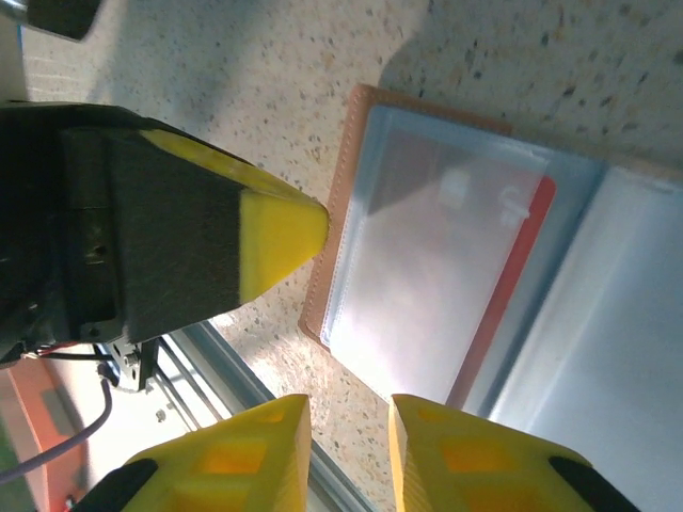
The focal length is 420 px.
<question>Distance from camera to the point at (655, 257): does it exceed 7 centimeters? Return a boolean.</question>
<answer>True</answer>
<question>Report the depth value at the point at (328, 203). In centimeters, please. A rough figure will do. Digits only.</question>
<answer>17</answer>
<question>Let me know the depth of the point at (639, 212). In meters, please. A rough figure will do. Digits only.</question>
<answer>0.09</answer>
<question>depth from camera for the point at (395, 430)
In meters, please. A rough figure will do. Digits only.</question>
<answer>0.08</answer>
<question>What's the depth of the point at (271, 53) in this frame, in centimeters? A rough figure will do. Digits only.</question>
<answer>18</answer>
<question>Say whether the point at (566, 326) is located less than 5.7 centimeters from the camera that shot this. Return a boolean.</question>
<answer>False</answer>
